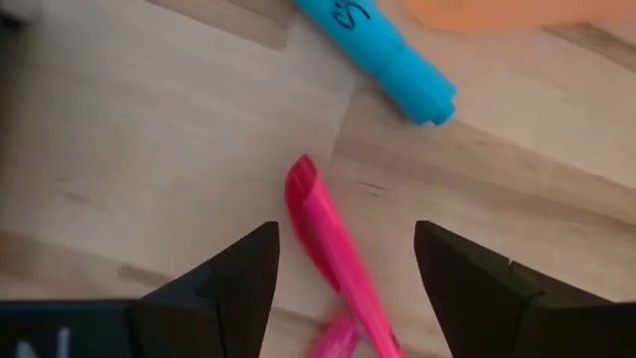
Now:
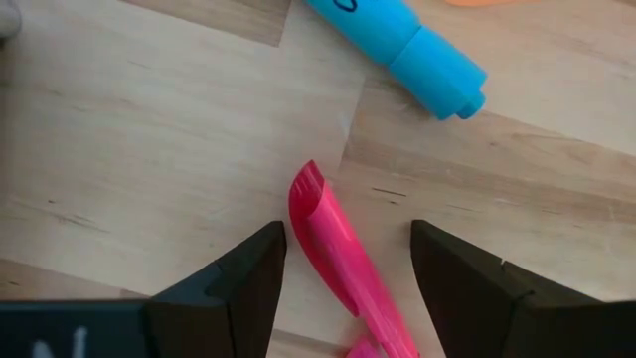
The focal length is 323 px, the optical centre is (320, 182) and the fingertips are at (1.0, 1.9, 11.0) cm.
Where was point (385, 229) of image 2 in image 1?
[367, 217]
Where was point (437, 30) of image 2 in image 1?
[419, 50]
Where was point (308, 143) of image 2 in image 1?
[302, 139]
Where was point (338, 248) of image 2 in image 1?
[326, 233]
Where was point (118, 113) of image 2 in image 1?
[127, 101]
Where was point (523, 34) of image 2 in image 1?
[485, 58]
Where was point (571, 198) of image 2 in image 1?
[521, 198]
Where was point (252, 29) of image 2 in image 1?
[260, 34]
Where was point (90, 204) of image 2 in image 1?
[94, 183]
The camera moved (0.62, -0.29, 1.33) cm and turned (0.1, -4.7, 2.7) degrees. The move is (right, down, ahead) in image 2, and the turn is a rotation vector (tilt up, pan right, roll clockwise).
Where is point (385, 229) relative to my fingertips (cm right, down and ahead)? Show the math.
Match in image 1: (367, 217)
Lens distortion: small
Without the rotation = (367, 217) rotated by (-0.1, 4.7, -2.7) degrees = (396, 215)
Disparity in y = 215 - 229 = -14 px
Pixels from centre = 215 - 182 = 33 px
Depth = (focal length * move down - pixels from centre * move ahead) / disparity = (323 * (-0.29) - 33 * 1.33) / (-14) = (-93.67 - 43.89) / (-14) = -137.56 / (-14) = 9.8 cm
Right of the camera = (x - centre x) * depth / focal length = (385 - 320) * 9.8 / 323 = 2.0 cm
Down from the camera = (y - centre y) * depth / focal length = (229 - 182) * 9.8 / 323 = 1.4 cm
From the fingertips = (right, down, depth) - fingertips = (2.0, 1.4, 9.8) - (1.0, 1.9, 11.0) = (1.0, -0.5, -1.2) cm
If I closed now, would that point be between the fingertips? yes
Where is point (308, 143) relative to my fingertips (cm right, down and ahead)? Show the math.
Match in image 1: (302, 139)
Lens distortion: small
Without the rotation = (302, 139) rotated by (-0.1, 4.7, -2.7) degrees = (327, 140)
Disparity in x = 327 - 308 = 19 px
Pixels from centre = 327 - 320 = 7 px
Depth = (focal length * move right - pixels from centre * move ahead) / disparity = (323 * 0.62 - 7 * 1.33) / 19 = (200.26 - 9.31) / 19 = 190.95 / 19 = 10.0 cm
Right of the camera = (x - centre x) * depth / focal length = (308 - 320) * 10.0 / 323 = -0.4 cm
Down from the camera = (y - centre y) * depth / focal length = (143 - 182) * 10.0 / 323 = -1.2 cm
From the fingertips = (right, down, depth) - fingertips = (-0.4, -1.2, 10.0) - (1.0, 1.9, 11.0) = (-1.4, -3.1, -1.0) cm
If I closed now, would that point be between the fingertips? no
